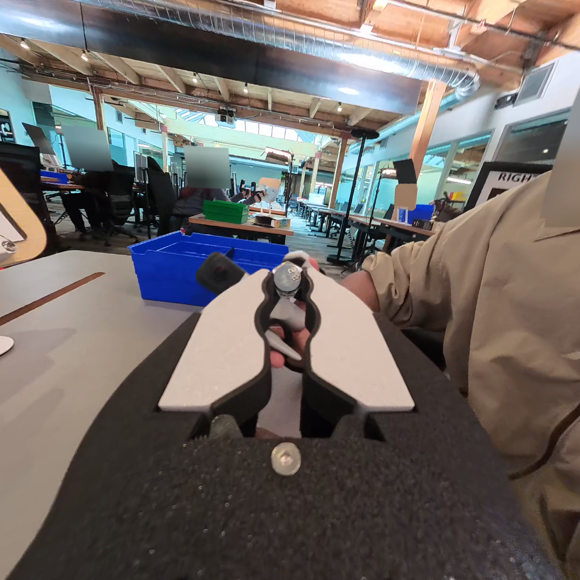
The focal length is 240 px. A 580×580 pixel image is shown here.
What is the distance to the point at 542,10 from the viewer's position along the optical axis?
2.805 m

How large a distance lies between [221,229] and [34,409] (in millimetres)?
1732

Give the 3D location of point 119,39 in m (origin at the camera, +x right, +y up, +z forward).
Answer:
(-2.282, 3.348, 3.251)

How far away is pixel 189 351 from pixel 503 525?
0.082m

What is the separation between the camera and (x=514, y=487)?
0.987 ft

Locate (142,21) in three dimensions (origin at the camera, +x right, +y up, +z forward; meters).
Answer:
(-1.898, 3.463, 3.136)

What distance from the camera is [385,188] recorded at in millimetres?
4668

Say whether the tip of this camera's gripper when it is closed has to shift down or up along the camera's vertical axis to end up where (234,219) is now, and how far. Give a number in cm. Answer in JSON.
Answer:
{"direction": "up", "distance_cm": 50.1}

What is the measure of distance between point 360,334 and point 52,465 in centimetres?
26.8

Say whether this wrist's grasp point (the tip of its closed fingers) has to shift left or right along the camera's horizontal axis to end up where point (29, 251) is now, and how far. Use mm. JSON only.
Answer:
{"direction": "left", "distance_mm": 317}

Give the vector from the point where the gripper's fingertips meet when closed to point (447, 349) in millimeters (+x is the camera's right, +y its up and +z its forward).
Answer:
(267, -109, 268)

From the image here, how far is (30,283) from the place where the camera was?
46.7 centimetres

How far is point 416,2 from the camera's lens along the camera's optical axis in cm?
285.3

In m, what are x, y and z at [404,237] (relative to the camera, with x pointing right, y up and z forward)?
(1.123, 0.517, 2.384)

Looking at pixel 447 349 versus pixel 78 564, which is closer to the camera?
pixel 78 564

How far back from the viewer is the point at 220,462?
1.91 inches

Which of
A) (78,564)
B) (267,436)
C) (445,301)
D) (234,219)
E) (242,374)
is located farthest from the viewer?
(234,219)

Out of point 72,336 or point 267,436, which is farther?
point 72,336

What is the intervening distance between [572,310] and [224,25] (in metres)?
4.197

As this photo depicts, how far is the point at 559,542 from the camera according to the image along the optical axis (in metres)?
0.247

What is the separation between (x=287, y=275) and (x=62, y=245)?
12.428 feet

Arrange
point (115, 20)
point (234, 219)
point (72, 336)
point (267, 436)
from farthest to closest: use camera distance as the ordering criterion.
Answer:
point (115, 20) > point (234, 219) > point (72, 336) > point (267, 436)

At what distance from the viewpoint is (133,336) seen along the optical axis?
357 mm

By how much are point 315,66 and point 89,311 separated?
445.1 centimetres

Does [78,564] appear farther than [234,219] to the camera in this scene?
No

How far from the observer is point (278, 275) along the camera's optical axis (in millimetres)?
132

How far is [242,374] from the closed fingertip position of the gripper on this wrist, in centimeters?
8.1
